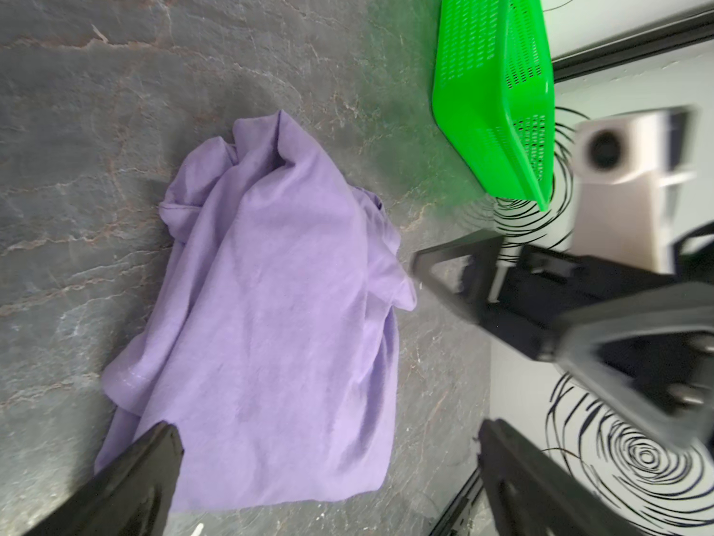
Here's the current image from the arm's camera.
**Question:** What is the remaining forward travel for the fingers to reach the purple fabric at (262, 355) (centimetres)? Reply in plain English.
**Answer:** Counting only the direction the gripper points, the purple fabric at (262, 355) is ahead of the jaw tips by 7.1 centimetres.

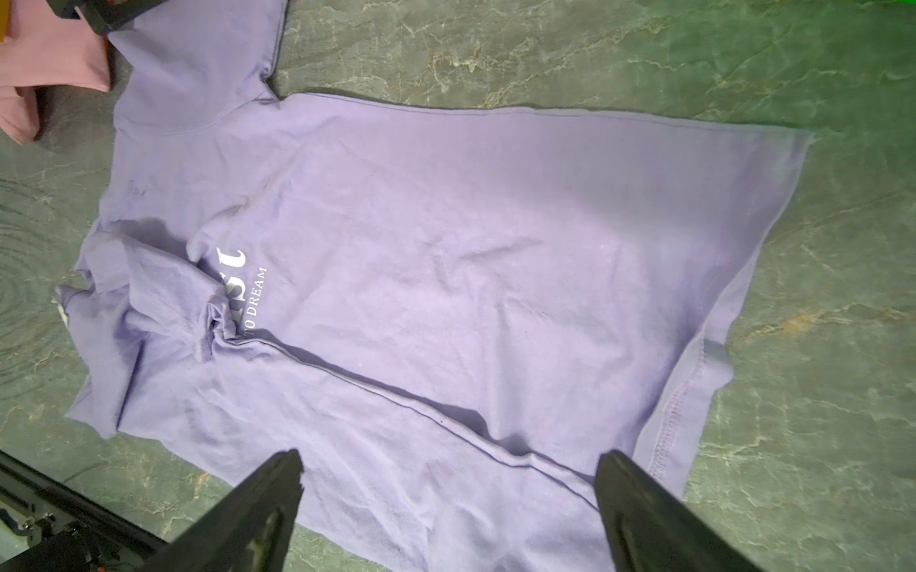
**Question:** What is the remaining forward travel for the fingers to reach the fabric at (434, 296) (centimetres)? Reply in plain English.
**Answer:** Counting only the direction the gripper points, the fabric at (434, 296) is ahead of the jaw tips by 16.5 centimetres.

